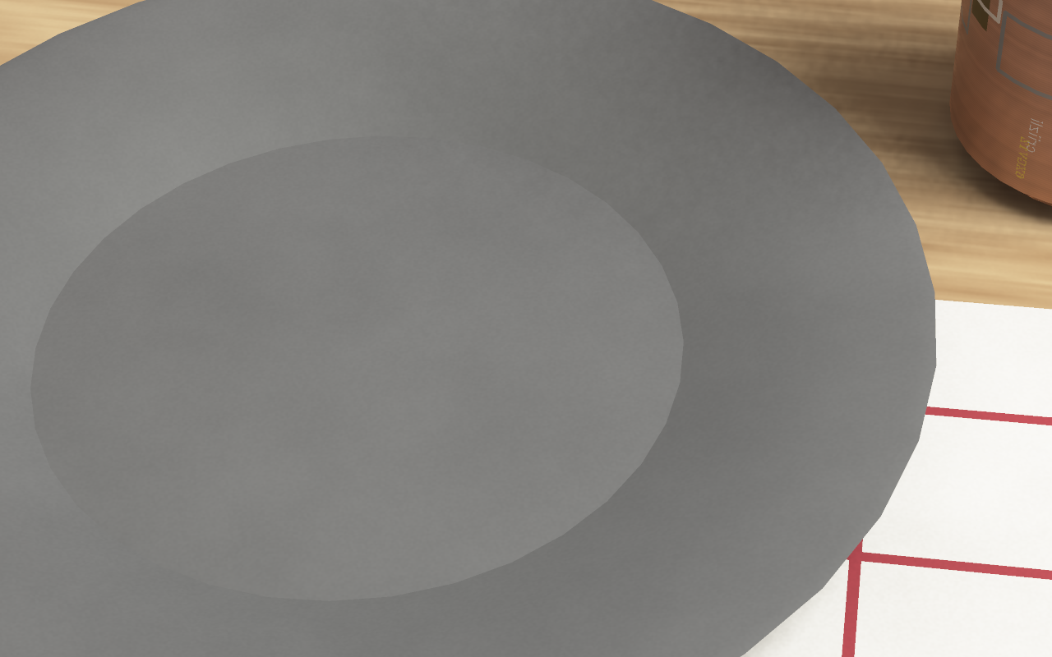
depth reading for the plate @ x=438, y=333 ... 17.6 inches
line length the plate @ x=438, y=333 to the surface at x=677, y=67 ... 3.4 inches
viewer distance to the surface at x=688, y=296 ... 17.8 inches
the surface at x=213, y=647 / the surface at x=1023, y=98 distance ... 7.6 inches
